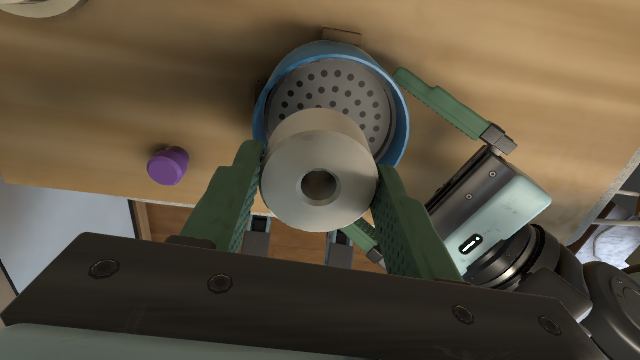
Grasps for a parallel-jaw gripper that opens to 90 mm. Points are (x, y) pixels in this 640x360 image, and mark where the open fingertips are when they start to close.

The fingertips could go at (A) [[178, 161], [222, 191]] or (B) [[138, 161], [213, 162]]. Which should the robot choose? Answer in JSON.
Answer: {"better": "B", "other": "finger_hits_object"}

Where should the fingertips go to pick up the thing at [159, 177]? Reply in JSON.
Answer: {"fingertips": [[151, 141], [198, 175]]}

